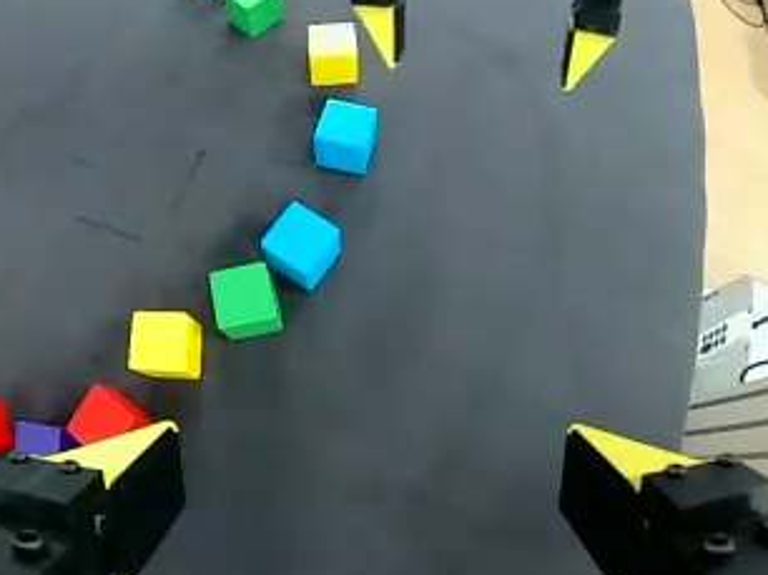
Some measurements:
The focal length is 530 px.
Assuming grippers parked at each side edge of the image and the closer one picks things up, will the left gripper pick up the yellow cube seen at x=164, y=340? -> yes
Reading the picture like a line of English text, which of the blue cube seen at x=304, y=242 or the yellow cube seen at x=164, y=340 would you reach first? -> the yellow cube
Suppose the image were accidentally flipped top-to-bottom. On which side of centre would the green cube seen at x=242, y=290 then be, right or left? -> left
